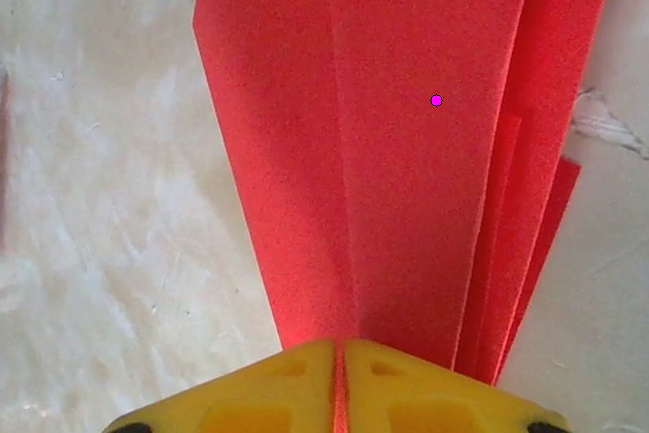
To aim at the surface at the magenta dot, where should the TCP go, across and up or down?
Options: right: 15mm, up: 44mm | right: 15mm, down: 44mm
right: 15mm, up: 44mm
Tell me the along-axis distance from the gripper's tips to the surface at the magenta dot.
13mm
